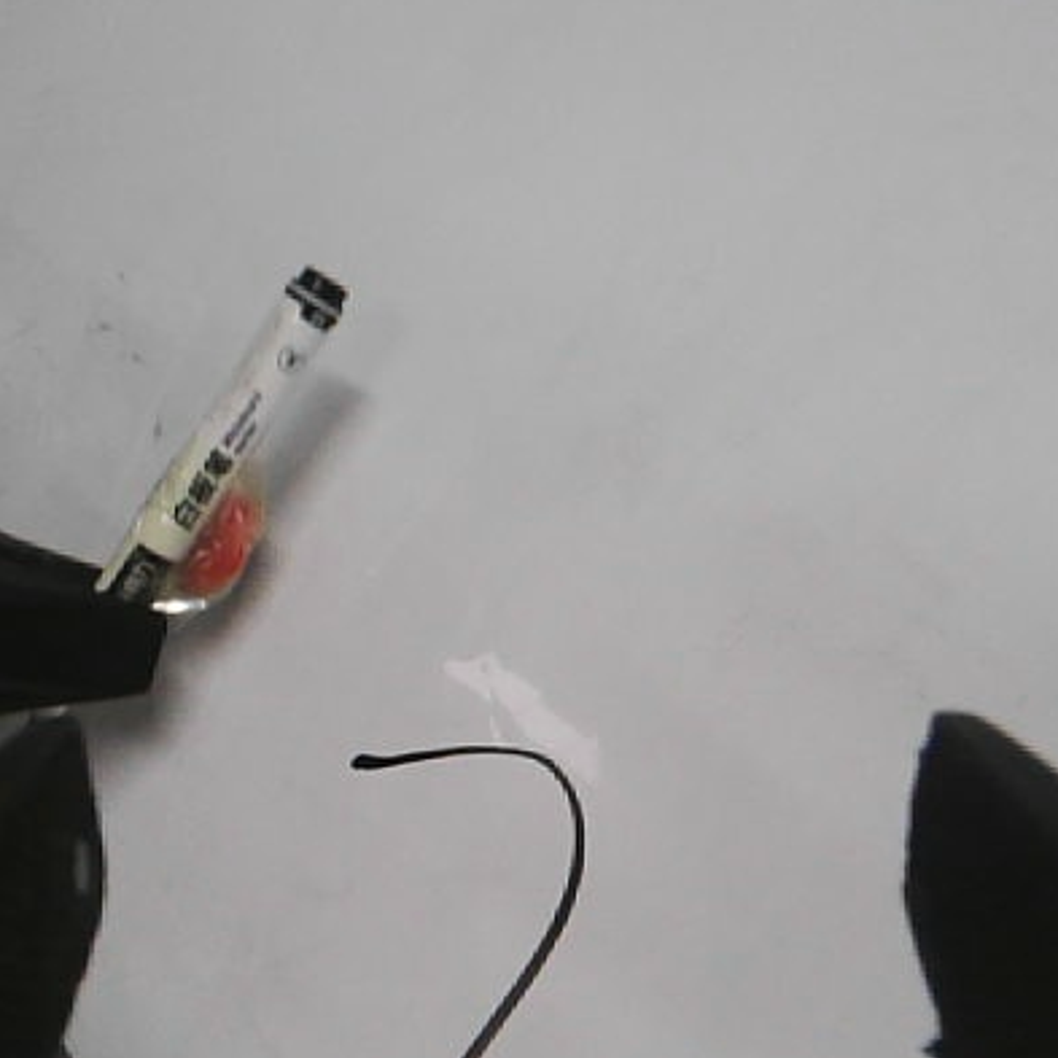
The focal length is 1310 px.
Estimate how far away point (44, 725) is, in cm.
11.0
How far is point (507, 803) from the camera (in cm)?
29.7
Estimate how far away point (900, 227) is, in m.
0.301
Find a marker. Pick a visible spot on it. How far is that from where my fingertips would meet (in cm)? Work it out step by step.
Where the fingertips would meet: at (529, 809), depth ≈ 11.7 cm
Marker: at (197, 480), depth ≈ 32.5 cm
Ahead = object depth - fingertip depth = 32.5 - 11.7 = 20.8 cm
Right of the fingertips ≈ -8.1 cm
Down from the fingertips ≈ -2.5 cm
Straight-line distance = √(ahead² + right² + down²) = √(20.8² + (-8.1)² + (-2.5)²) = 22.5 cm
